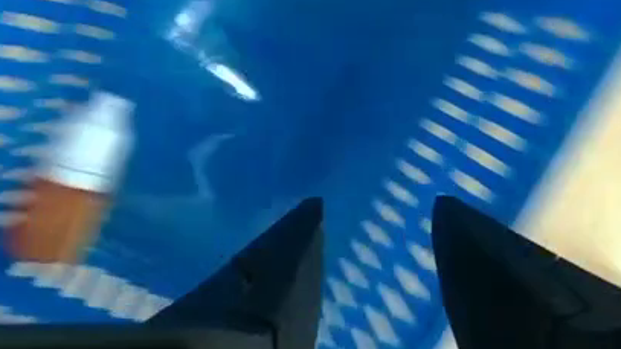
### Looking at the image, is the white cap at (70, 180) situated on the gripper's left or right?
Left

### Along the direction of approach, how far does the white cap at (70, 180) lie ahead of the tips?
33 mm

